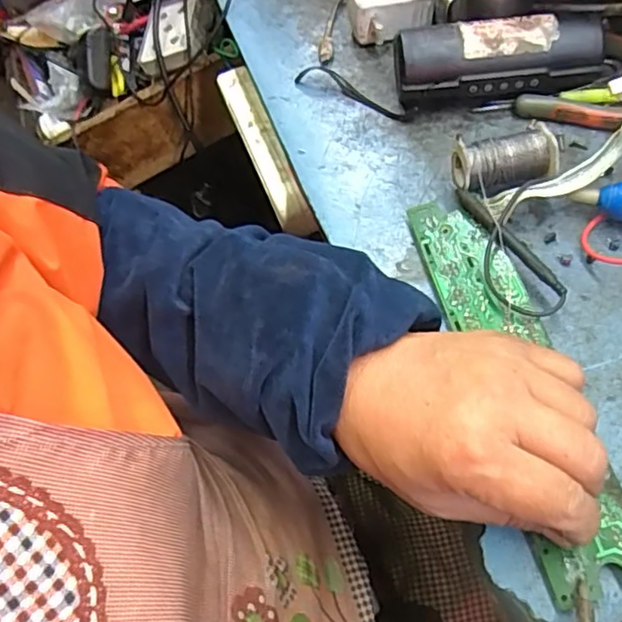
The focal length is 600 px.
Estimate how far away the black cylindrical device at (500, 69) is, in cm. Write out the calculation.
Edge pixels: (394, 72), (604, 44)
Real span ≈ 15.9 cm
Span in pixels = √((604 − 394)² + (72 − 44)²) = 212 px
Distance from the camera = focal length × real span ÷ span in pixels = 600 × 15.9 ÷ 212 = 45.0 cm
